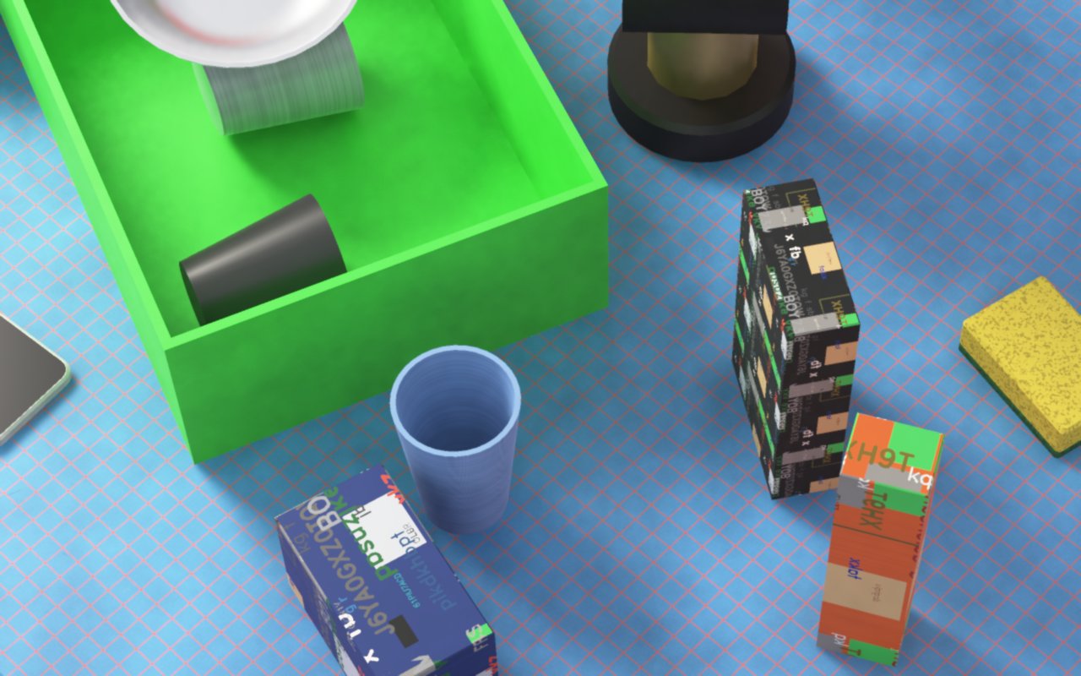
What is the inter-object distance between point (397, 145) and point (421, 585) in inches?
13.90

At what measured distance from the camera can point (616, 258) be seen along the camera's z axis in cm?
158.4

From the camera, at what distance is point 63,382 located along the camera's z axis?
60.54 inches

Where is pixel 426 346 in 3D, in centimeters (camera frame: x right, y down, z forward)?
(-6.6, 0.5, 151.7)

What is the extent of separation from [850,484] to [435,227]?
0.399 m

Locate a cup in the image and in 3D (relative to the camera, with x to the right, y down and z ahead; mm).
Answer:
[263,262], at (-157, -43, 1503)

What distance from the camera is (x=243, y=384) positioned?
57.85 inches

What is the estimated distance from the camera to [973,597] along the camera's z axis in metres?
1.453

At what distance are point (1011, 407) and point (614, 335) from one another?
23.3cm

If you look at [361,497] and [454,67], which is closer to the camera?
[361,497]

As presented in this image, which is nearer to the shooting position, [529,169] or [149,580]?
[149,580]

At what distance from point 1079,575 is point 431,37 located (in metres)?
0.534

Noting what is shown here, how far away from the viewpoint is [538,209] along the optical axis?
145.7 cm

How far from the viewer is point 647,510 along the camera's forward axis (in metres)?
1.488

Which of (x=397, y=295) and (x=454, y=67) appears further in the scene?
(x=454, y=67)

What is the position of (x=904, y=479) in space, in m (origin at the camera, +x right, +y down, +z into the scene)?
(0.176, 0.068, 1.281)

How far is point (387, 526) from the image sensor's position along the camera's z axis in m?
1.400

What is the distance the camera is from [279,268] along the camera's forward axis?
1.503 meters
